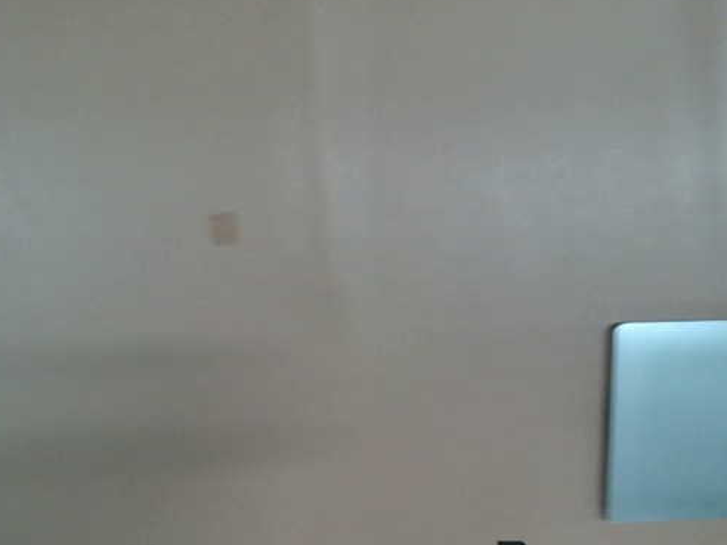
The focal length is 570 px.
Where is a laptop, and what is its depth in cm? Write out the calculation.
Pixel: (721, 405)
Edge pixels: (717, 320), (721, 515)
Span in pixels = √((721 - 717)² + (515 - 320)²) = 195 px
Physical span ≈ 20.8 cm
Distance from the camera = focal length × physical span / span in pixels = 570 × 20.8 / 195 = 60.8 cm
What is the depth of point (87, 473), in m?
0.562
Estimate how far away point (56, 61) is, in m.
0.505
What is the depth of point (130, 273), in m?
0.536
